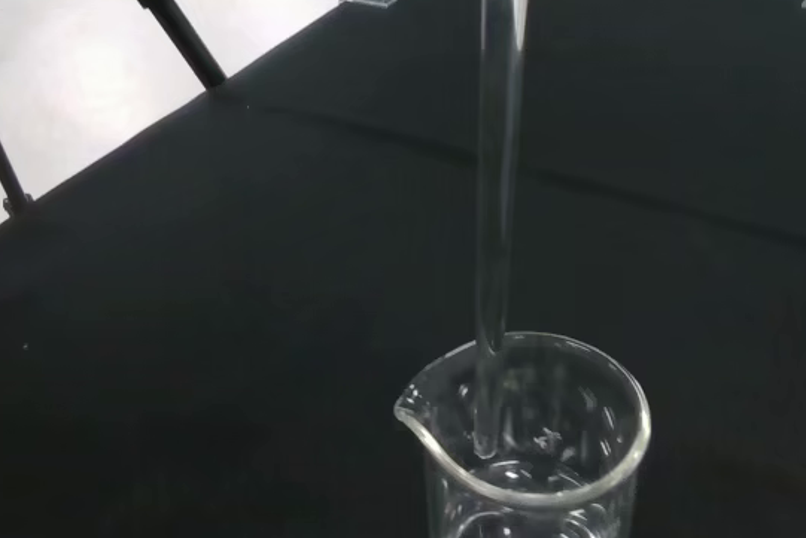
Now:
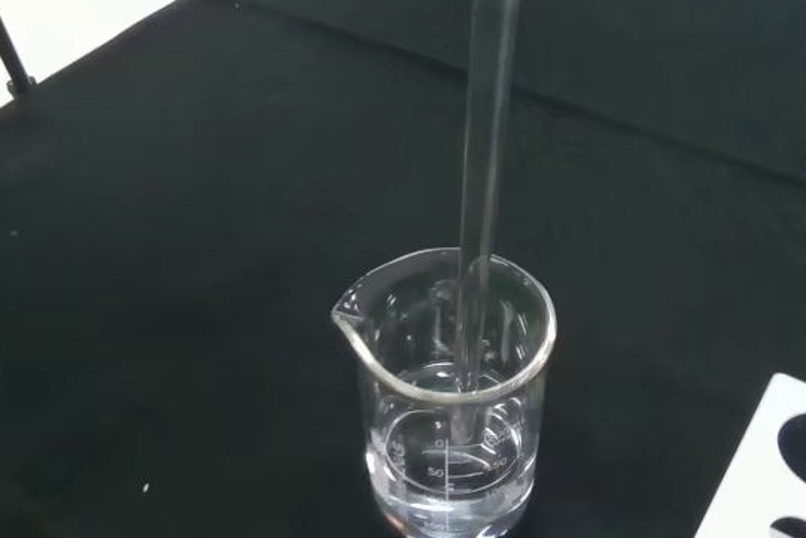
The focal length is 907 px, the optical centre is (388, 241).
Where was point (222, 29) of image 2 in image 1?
[234, 129]
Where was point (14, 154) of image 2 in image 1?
[24, 264]
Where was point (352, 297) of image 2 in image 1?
[414, 392]
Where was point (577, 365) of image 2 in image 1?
[648, 460]
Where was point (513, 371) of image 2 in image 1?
[597, 470]
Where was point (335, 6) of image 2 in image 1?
[348, 102]
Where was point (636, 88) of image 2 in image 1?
[666, 167]
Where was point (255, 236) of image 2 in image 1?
[284, 336]
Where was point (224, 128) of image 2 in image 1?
[243, 227]
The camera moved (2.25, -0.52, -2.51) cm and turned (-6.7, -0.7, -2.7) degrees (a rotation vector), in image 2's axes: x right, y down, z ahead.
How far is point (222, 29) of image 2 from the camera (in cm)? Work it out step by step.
Match in image 1: (234, 129)
Lens distortion: small
With the camera's turn undone = (234, 129) rotated by (6.7, 0.7, 2.7) degrees = (250, 13)
Parallax in x = 250 − 222 = 28 px
Pixels from centre = 250 − 388 = -138 px
Depth = (focal length × move right − pixels from centre × move ahead) ÷ parallax = (907 × 2.25 − (-138) × (-2.51)) ÷ 28 = (2040.75 − 346.38) ÷ 28 = 1694.37 ÷ 28 = 60.5 cm
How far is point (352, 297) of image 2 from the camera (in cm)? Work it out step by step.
Match in image 1: (414, 392)
Lens distortion: small
With the camera's turn undone = (414, 392) rotated by (6.7, 0.7, 2.7) degrees = (420, 286)
Parallax in x = 420 − 352 = 68 px
Pixels from centre = 420 − 388 = 32 px
Depth = (focal length × move right − pixels from centre × move ahead) ÷ parallax = (907 × 2.25 − 32 × (-2.51)) ÷ 68 = (2040.75 − (-80.32)) ÷ 68 = 2121.07 ÷ 68 = 31.2 cm
